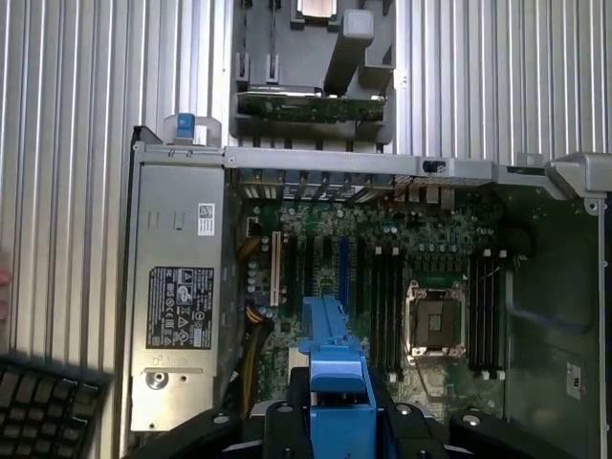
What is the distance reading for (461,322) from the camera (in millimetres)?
463

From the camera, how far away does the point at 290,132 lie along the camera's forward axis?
1.555 ft

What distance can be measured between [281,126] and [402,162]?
0.682ft

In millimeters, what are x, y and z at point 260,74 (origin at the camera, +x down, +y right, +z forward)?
(-197, -55, 463)

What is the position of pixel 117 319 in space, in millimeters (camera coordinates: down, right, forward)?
(103, -226, 449)

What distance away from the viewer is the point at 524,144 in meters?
0.500

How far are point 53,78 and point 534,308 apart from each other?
2.077 ft

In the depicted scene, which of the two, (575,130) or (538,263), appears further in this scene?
(575,130)

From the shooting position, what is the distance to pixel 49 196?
44.8 centimetres

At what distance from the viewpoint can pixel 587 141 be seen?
1.668 feet

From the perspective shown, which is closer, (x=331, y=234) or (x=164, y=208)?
(x=164, y=208)

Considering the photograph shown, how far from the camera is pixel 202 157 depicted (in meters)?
0.297

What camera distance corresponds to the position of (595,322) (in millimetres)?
335

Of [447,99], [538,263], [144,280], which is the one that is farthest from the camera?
[447,99]

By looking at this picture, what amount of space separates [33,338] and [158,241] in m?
0.277

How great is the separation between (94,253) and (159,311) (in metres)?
0.213

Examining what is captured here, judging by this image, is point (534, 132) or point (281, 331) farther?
point (534, 132)

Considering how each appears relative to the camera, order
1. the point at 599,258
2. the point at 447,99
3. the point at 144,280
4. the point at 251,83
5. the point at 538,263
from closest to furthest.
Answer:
1. the point at 144,280
2. the point at 599,258
3. the point at 538,263
4. the point at 251,83
5. the point at 447,99

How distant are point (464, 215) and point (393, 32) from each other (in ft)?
0.836

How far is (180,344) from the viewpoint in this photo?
29.4 cm

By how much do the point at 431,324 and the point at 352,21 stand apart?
34.7 centimetres

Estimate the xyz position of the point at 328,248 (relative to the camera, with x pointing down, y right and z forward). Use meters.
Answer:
(0.017, 0.028, 0.450)

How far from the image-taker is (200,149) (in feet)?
0.986
